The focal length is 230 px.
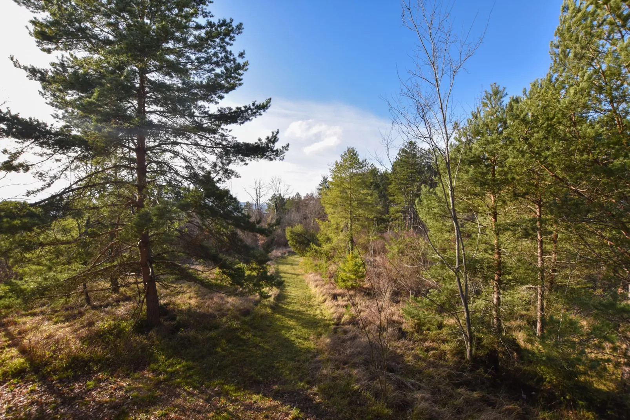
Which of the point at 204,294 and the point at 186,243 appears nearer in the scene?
the point at 186,243

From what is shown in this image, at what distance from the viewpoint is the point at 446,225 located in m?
8.11

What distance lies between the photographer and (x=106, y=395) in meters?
5.02

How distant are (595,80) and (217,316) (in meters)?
13.0

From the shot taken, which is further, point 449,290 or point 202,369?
point 449,290

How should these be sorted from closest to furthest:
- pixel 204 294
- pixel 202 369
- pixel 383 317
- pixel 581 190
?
1. pixel 581 190
2. pixel 202 369
3. pixel 383 317
4. pixel 204 294

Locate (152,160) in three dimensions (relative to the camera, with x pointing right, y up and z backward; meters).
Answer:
(-5.35, 1.63, -7.67)

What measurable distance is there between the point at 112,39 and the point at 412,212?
87.4 ft

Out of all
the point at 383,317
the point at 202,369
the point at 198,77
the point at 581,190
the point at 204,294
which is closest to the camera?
the point at 581,190

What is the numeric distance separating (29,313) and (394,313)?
15042 mm

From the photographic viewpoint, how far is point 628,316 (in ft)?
13.4

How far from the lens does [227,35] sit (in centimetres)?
746

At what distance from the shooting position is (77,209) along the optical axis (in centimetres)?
622

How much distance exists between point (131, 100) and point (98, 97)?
1659 mm

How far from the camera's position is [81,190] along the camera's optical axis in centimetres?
645

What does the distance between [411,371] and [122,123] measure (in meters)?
10.5

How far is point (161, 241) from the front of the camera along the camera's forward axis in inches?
250

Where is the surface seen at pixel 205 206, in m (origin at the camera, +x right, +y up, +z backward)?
(-3.02, 0.10, -6.45)

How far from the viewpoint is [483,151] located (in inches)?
276

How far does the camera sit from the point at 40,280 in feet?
18.3

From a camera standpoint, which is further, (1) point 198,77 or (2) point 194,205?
(1) point 198,77

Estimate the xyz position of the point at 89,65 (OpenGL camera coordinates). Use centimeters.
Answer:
(-615, 394, -636)

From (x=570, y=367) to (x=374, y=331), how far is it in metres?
5.23
